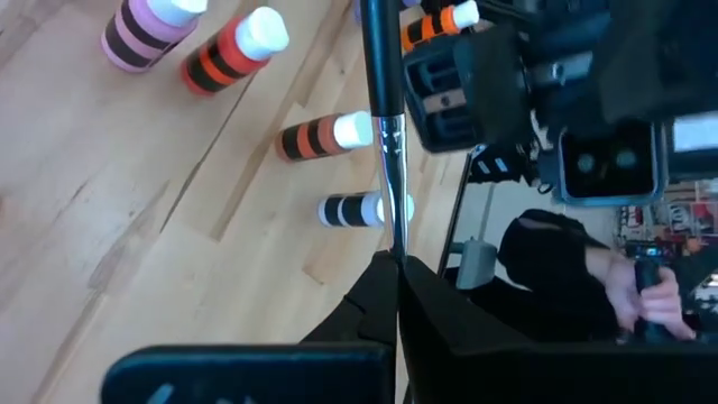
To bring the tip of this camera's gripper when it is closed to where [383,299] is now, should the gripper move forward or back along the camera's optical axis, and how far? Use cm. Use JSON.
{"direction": "back", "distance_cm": 3.4}

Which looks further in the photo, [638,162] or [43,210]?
[43,210]

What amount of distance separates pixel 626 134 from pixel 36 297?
1.119 ft

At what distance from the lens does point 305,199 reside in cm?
36.2

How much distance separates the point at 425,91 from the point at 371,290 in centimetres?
15.6

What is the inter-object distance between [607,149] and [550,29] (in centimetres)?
7.0

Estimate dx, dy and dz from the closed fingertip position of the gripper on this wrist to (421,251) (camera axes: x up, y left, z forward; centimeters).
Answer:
(-4.6, -7.2, 39.8)

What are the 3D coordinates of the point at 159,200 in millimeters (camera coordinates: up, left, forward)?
(4, 147, 263)

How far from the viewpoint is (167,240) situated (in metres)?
0.266

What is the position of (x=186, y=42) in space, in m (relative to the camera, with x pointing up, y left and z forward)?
(0.127, 0.137, 0.281)

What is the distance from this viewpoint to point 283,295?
33.8 centimetres

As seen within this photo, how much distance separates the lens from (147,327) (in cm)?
25.4

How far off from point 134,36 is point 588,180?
27.1cm

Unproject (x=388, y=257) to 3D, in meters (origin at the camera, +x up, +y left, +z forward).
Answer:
(-0.015, -0.008, 0.103)

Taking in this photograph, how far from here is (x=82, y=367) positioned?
0.226 meters

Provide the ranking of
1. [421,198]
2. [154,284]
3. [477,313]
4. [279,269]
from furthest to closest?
[421,198] → [279,269] → [154,284] → [477,313]

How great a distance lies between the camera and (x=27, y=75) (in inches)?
8.36

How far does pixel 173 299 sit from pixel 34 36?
187mm

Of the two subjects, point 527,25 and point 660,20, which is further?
point 527,25

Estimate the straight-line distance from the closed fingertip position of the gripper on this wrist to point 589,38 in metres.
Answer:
0.141

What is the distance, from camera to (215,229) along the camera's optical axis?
0.962ft

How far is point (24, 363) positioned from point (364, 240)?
11.64 inches

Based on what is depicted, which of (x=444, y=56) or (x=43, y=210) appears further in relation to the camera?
(x=43, y=210)

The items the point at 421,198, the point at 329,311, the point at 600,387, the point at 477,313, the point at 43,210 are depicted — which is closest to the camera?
the point at 600,387

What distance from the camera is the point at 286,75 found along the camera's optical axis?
349 millimetres

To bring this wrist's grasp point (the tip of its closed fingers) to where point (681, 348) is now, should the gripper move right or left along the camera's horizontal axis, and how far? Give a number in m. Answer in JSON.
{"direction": "right", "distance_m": 0.022}

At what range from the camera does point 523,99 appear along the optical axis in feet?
0.553
